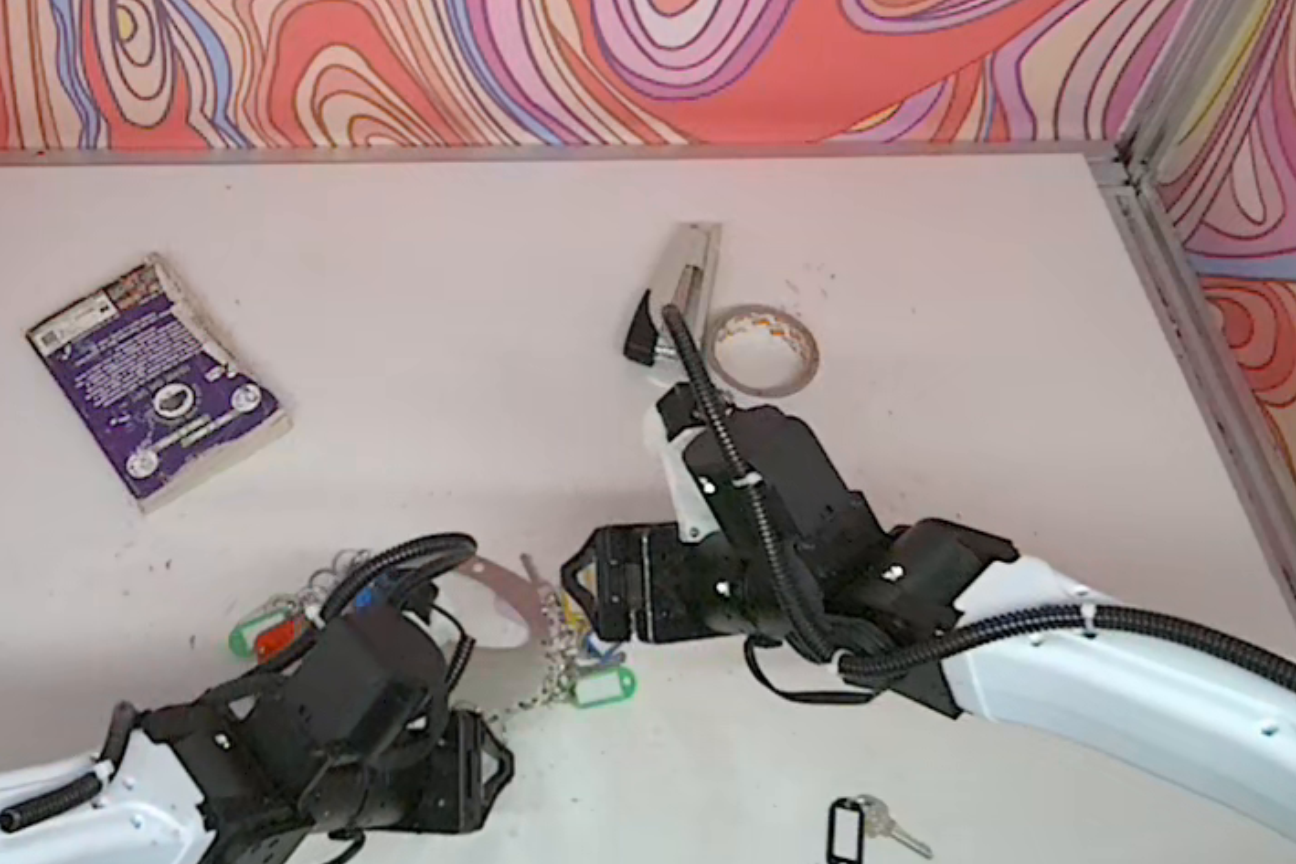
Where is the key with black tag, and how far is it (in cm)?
(850, 821), 85.6 cm
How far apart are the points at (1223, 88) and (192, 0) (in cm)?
91.1
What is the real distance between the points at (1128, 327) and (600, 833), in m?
0.640
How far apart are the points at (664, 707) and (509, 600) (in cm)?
13.2
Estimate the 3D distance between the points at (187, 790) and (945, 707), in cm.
34.5
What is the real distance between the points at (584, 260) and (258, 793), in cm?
62.8
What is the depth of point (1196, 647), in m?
0.529
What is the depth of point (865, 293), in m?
1.145
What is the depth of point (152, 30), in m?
1.178
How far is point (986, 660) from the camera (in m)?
0.577
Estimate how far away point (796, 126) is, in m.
1.280
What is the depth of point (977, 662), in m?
0.581
